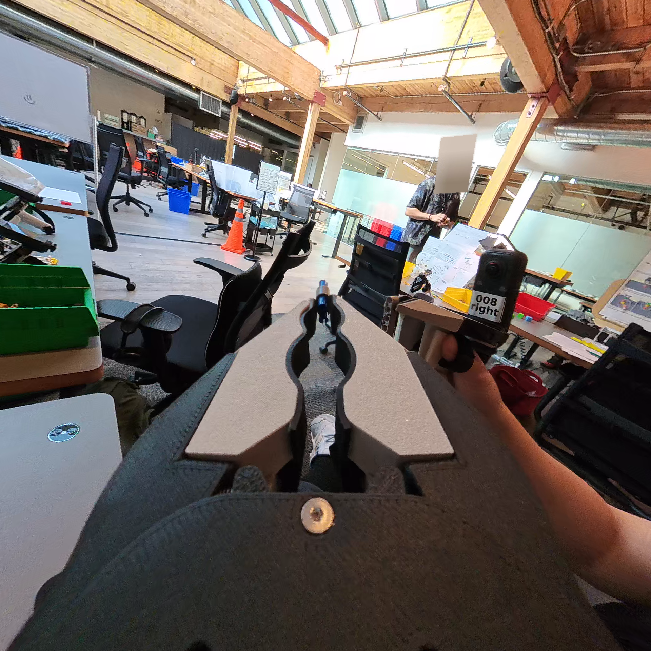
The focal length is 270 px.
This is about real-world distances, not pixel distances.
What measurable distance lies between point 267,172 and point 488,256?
370.0 cm

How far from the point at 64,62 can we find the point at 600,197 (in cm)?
668.2

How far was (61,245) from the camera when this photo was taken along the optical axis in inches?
38.11

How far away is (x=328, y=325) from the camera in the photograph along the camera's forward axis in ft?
8.212

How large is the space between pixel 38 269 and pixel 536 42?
14.159ft

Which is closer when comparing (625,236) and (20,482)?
(20,482)

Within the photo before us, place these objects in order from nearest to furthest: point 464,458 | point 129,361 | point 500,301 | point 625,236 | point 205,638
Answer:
point 205,638
point 464,458
point 500,301
point 129,361
point 625,236

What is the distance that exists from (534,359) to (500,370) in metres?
1.626

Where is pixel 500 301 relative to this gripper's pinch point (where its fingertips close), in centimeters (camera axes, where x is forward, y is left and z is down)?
(14.9, -19.4, -1.2)

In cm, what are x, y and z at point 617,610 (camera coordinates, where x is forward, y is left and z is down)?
(28.7, -30.7, 29.9)

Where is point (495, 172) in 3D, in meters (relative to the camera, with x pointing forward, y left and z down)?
(3.752, -2.340, -2.107)

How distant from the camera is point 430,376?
86 mm

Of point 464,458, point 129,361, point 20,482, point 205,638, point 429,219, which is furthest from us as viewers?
point 429,219

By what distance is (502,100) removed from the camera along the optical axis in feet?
15.344

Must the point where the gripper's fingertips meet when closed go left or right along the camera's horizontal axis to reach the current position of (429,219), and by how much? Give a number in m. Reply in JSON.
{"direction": "right", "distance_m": 1.087}

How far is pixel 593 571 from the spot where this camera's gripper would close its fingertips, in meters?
0.443

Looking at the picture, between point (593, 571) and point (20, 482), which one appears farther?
point (20, 482)

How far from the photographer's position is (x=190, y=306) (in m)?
1.288

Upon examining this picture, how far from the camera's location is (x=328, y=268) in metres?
4.779

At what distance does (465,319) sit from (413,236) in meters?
3.156

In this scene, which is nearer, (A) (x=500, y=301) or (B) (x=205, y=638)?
(B) (x=205, y=638)

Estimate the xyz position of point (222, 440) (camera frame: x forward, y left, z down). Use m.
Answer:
(0.067, 0.025, 0.028)

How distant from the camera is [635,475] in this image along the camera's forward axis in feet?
3.569

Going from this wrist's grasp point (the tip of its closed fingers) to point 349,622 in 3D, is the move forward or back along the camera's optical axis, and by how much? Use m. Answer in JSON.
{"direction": "back", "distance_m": 0.114}

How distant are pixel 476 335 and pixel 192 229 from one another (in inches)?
195.09

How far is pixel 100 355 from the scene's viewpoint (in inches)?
22.51

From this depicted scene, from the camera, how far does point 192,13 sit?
173.82 inches
